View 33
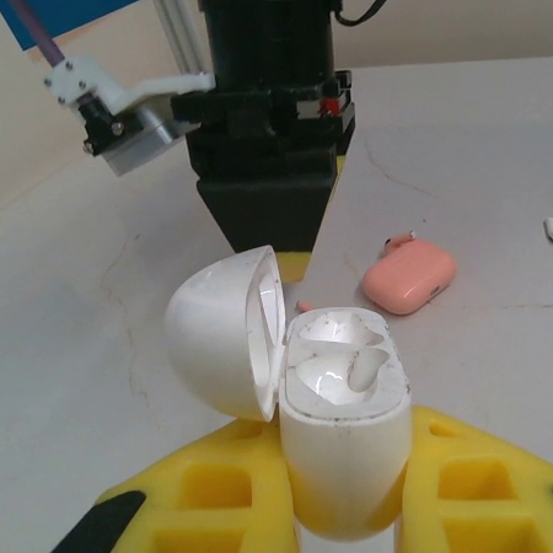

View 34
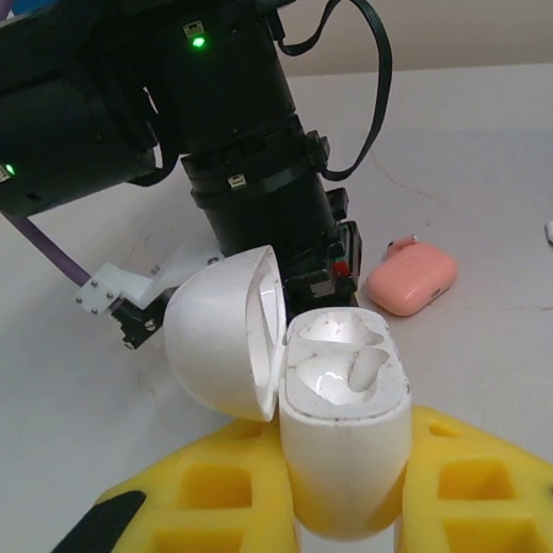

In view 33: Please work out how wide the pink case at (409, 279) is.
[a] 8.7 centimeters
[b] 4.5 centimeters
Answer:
[b] 4.5 centimeters
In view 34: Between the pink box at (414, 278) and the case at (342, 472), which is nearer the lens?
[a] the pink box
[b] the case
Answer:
[b] the case
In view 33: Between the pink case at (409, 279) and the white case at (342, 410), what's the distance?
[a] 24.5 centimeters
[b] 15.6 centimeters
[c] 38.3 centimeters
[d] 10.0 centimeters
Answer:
[a] 24.5 centimeters
